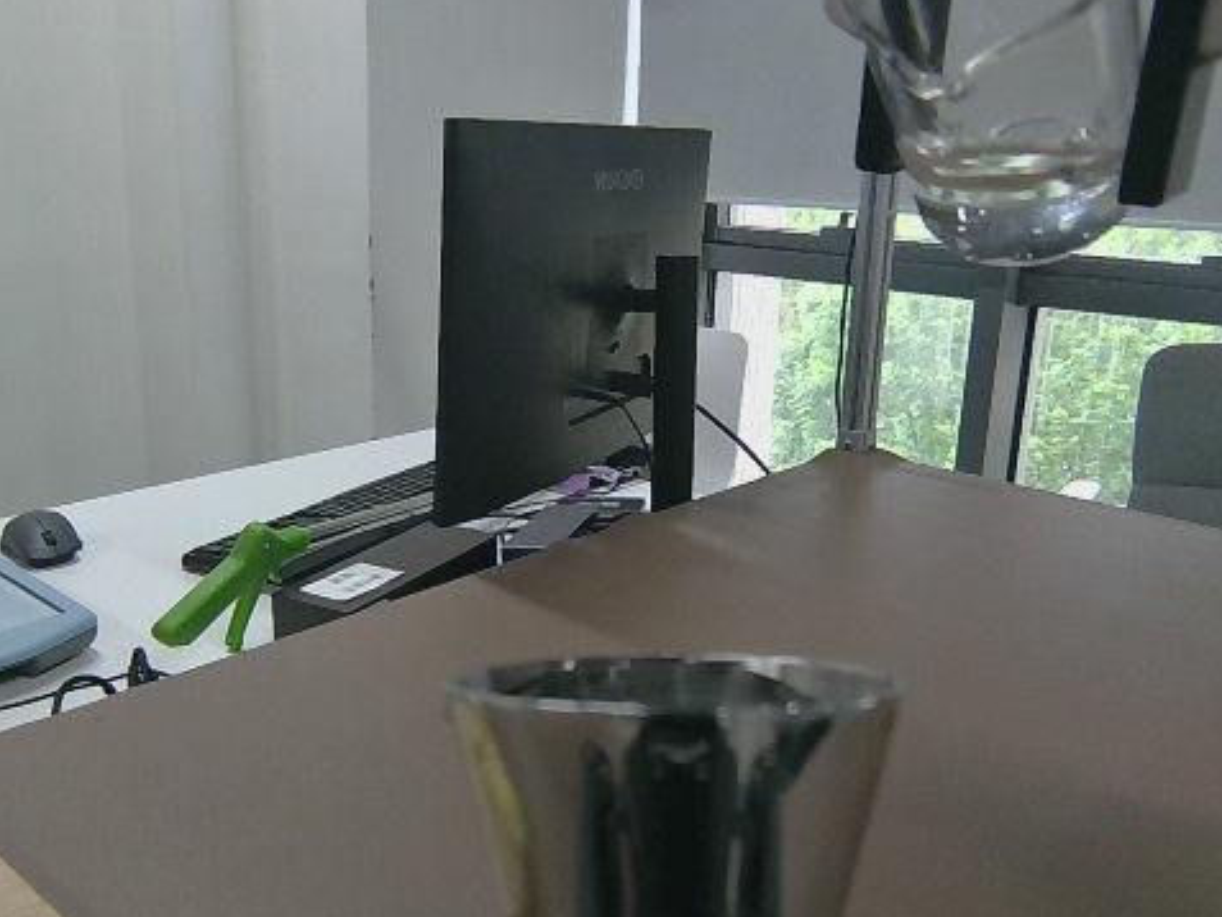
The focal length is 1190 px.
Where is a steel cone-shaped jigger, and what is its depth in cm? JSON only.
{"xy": [680, 803], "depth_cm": 10.8}
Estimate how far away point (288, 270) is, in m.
2.535
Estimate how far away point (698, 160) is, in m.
1.283
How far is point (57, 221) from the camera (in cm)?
260.1
